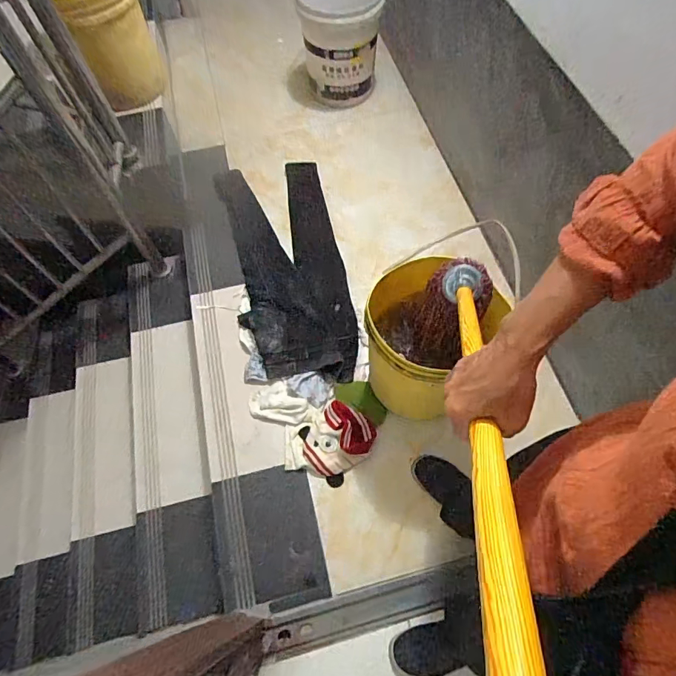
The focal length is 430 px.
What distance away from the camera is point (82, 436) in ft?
5.45

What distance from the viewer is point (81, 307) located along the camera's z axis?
1.63 m

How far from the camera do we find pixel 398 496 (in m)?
1.10

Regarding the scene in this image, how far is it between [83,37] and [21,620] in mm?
1805

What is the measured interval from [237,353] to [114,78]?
1.05 meters

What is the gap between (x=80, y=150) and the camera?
1242 mm

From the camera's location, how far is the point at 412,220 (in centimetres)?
149.2

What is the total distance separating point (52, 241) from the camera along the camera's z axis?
140.7 centimetres

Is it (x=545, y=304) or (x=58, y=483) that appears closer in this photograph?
(x=545, y=304)

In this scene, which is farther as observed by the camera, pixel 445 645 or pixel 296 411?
pixel 296 411

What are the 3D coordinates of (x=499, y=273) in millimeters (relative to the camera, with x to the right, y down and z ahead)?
(505, -200, 1349)

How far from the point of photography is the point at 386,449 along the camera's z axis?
3.752ft

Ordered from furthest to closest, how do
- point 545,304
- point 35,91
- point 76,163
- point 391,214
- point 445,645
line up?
point 391,214, point 76,163, point 35,91, point 445,645, point 545,304

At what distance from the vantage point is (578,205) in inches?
14.25

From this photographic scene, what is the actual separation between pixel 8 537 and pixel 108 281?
1.18 meters

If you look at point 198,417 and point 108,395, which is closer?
point 198,417

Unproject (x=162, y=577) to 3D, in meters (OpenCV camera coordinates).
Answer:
(-0.485, 0.664, 1.197)

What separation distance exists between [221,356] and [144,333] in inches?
15.38

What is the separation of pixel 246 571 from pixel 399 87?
6.290 feet

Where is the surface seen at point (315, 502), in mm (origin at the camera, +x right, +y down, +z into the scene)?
(-58, 422, 1105)

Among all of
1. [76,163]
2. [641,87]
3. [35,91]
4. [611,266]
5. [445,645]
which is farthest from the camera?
[76,163]

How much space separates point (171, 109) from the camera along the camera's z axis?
63.81 inches

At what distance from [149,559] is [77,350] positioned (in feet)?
3.01
